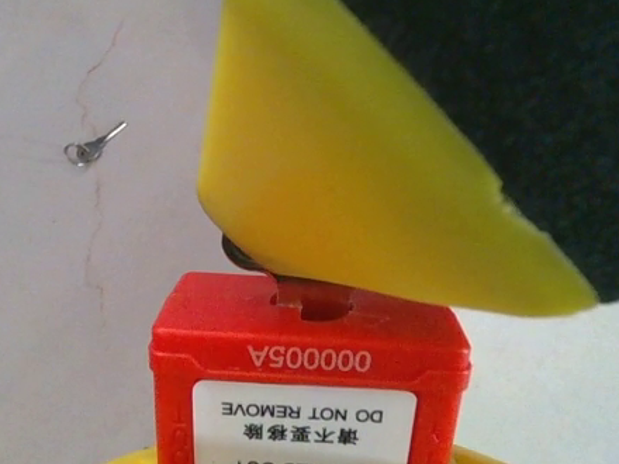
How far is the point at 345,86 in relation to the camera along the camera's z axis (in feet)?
0.124

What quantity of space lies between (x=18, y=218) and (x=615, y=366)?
0.293 m

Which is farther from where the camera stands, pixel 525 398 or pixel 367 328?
pixel 525 398

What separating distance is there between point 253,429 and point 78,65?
0.346 meters

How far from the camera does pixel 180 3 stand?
37.1 centimetres

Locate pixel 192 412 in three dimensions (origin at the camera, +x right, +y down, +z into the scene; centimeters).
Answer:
(-1.4, 2.2, 6.6)

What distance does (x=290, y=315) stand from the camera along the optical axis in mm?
70

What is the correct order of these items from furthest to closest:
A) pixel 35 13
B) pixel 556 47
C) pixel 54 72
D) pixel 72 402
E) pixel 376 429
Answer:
pixel 35 13, pixel 54 72, pixel 72 402, pixel 376 429, pixel 556 47

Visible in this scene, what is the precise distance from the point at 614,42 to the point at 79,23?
0.408m

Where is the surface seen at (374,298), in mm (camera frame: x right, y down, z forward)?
(9, 9, 76)

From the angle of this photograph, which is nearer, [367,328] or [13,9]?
[367,328]

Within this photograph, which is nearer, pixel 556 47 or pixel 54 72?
pixel 556 47

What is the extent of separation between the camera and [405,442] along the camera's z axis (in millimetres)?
67

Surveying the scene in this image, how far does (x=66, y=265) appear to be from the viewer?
273 millimetres

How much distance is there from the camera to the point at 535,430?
20.2 centimetres

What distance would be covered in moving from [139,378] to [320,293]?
0.189 m

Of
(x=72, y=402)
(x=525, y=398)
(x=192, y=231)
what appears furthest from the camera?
(x=192, y=231)

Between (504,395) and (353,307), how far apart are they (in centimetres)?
16.2

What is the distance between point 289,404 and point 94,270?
228 millimetres

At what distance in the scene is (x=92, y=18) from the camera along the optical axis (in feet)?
1.240

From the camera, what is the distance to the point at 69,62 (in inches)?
14.06

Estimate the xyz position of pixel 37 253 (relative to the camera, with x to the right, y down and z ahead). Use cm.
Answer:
(-14.1, 1.1, 28.0)

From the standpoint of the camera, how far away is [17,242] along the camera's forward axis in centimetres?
28.6
